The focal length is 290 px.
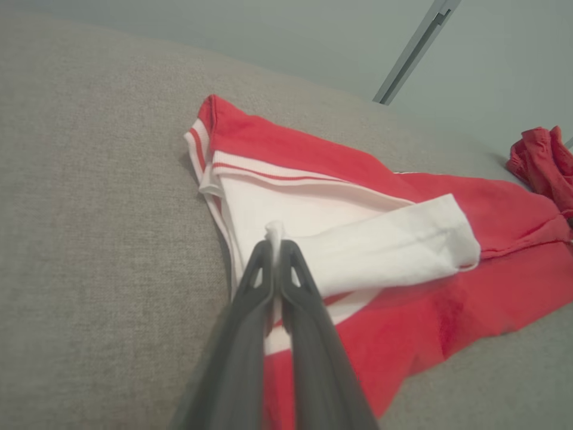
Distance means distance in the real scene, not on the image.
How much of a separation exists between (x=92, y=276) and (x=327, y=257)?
9.5 cm

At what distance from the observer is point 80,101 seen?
0.564 ft

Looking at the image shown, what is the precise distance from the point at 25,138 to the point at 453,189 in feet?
0.951

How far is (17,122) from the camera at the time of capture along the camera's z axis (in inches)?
5.66

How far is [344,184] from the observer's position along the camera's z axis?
0.544 feet

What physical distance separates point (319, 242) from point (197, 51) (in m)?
0.263

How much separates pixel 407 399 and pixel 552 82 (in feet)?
3.911

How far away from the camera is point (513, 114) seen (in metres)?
0.964

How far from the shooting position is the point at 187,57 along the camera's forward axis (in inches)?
10.84

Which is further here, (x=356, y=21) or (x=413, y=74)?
(x=413, y=74)

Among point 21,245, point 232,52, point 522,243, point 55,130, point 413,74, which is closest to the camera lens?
point 21,245

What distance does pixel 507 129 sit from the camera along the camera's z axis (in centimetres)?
102.0

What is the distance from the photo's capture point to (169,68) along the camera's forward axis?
24.3 centimetres

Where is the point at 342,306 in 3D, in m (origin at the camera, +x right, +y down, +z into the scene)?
(0.027, 0.044, 0.140)

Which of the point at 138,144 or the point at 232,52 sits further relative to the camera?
the point at 232,52

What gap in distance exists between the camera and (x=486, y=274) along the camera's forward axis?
21.3 cm

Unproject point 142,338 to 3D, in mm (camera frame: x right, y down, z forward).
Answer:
(-54, 46, 106)

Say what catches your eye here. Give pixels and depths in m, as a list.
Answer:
- crumpled red cloth (553, 167): 0.411 m
